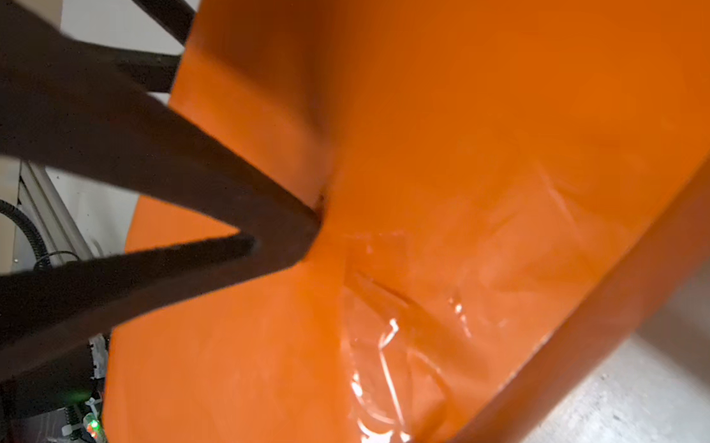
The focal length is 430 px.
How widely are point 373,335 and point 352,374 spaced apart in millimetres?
12

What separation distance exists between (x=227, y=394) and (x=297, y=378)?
3.3 centimetres

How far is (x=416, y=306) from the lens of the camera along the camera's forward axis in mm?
81

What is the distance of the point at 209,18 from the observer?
0.131 m

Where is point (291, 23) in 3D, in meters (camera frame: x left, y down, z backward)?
(0.013, -0.043, -0.105)

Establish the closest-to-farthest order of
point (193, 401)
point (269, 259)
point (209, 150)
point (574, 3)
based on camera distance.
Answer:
point (574, 3), point (209, 150), point (269, 259), point (193, 401)

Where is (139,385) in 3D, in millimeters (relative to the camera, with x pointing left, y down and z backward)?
(78, 58, -174)

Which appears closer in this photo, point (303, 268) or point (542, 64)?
point (542, 64)

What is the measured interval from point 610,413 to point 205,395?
12.8cm

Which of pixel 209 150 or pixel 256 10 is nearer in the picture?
pixel 209 150

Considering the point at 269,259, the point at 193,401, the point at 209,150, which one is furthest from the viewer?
the point at 193,401

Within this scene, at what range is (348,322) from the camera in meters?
0.096

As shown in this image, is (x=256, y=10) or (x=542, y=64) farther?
(x=256, y=10)

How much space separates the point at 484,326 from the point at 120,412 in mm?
171

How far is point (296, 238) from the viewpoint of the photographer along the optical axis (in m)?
0.101

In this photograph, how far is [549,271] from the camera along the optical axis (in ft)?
0.202

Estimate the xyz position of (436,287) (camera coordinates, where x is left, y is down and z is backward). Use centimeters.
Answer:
(-1.6, 1.2, -7.8)

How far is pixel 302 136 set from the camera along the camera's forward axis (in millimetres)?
106

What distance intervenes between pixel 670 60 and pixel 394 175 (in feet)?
0.161

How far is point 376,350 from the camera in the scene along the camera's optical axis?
0.294 ft

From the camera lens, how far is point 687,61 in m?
0.046

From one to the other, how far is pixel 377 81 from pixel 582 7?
40mm

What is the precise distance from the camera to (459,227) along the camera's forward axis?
0.244 feet
